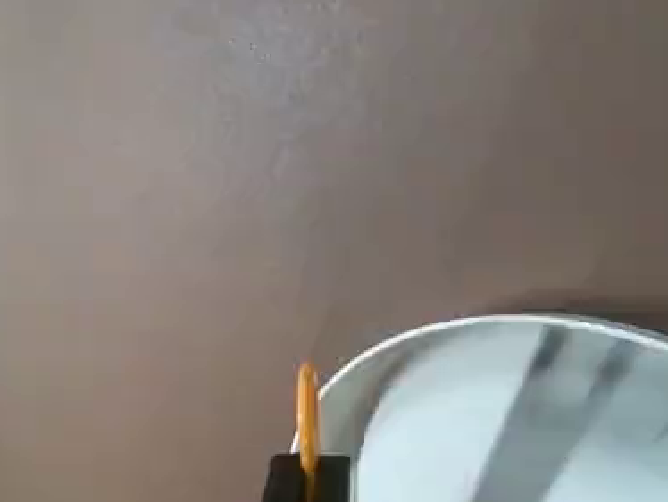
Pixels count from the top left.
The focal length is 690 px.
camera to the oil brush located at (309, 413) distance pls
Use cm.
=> Close to 16cm.
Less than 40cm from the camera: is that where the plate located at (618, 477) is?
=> yes
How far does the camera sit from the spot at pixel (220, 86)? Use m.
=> About 0.21m.
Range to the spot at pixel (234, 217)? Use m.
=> I'd say 0.23m.
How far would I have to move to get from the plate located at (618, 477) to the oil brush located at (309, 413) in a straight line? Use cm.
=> Roughly 9cm.
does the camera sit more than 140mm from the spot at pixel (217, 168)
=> yes
